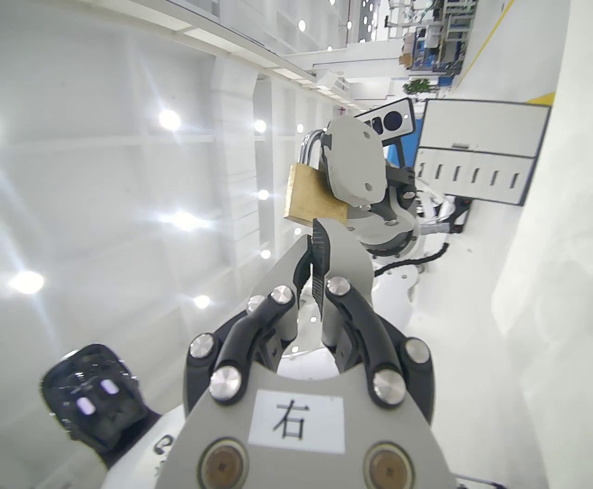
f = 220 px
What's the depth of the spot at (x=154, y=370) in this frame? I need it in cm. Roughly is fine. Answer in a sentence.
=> From the viewpoint of this photo, the spot at (x=154, y=370) is 364 cm away.
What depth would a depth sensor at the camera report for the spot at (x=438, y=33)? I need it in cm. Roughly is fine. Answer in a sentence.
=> In this image, the depth of the spot at (x=438, y=33) is roughly 472 cm.
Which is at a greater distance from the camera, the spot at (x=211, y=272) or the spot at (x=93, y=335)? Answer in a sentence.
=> Comparing the spot at (x=93, y=335) and the spot at (x=211, y=272), the more distant object is the spot at (x=211, y=272).
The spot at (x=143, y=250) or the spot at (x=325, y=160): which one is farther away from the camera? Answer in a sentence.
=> Depth comparison of the spot at (x=143, y=250) and the spot at (x=325, y=160): the farther is the spot at (x=143, y=250).
